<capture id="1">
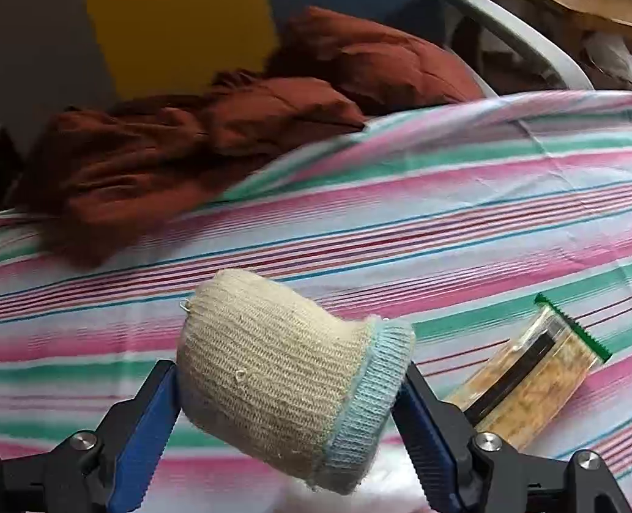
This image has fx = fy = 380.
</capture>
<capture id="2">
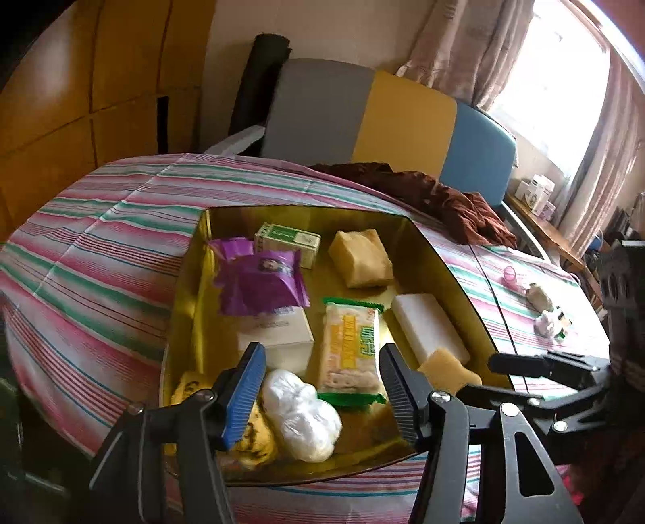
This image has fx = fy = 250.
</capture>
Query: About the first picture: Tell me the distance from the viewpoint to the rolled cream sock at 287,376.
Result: I'd say 3.9 inches.
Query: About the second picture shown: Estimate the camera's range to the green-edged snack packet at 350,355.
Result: It's about 7.6 inches away.
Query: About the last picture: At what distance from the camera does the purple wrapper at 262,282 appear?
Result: The depth is 6.1 inches.
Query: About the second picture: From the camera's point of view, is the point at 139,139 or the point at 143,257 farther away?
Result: The point at 139,139, it's more distant.
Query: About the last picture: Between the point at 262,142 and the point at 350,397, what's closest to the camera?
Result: That's the point at 350,397.
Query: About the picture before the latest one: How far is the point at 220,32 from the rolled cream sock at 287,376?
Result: About 30.7 inches apart.
